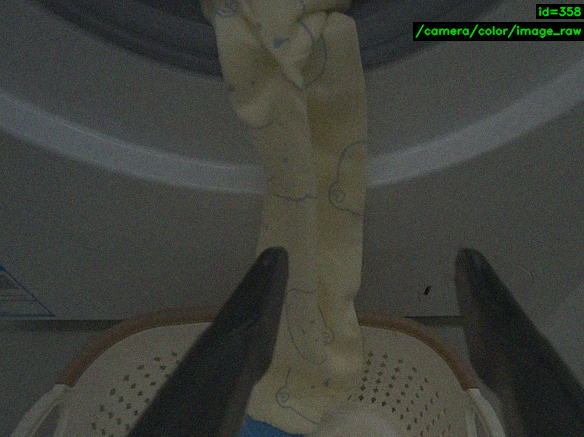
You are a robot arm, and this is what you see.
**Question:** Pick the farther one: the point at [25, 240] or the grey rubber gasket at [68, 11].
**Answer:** the point at [25, 240]

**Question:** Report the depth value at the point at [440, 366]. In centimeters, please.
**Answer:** 32.7 centimetres

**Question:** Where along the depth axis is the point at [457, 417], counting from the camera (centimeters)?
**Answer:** 30.7 centimetres

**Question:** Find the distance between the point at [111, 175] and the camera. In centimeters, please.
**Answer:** 30.1 centimetres

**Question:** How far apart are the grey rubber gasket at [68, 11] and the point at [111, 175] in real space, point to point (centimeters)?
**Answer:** 10.4 centimetres

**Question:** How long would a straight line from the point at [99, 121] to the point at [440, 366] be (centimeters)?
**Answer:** 29.1 centimetres

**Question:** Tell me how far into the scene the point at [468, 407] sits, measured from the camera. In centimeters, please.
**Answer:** 29.4 centimetres

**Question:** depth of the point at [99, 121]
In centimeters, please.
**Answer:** 28.8 centimetres

